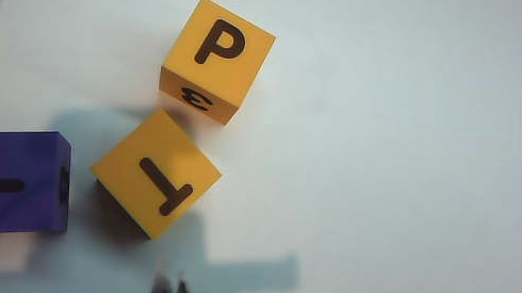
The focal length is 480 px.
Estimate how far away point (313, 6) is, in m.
0.35
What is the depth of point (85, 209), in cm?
29.3
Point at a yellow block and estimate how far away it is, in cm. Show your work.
Location: (156, 173)
Endpoints: (121, 204), (191, 142)
Span in pixels = sqrt((191 - 121)**2 + (204 - 142)**2) = 94 px
Physical span ~ 4.9 cm
Depth = focal length * physical span / span in pixels = 480 * 4.9 / 94 = 25.0 cm
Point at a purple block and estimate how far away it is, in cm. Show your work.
Location: (10, 178)
Endpoints: (6, 132), (6, 231)
Span in pixels = 231 - 132 = 99 px
Physical span ~ 4.9 cm
Depth = focal length * physical span / span in pixels = 480 * 4.9 / 99 = 23.8 cm
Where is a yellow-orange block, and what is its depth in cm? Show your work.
Location: (213, 63)
Endpoints: (190, 104), (239, 16)
Span in pixels = sqrt((239 - 190)**2 + (104 - 16)**2) = 101 px
Physical span ~ 6.2 cm
Depth = focal length * physical span / span in pixels = 480 * 6.2 / 101 = 29.5 cm
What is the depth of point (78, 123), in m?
0.30
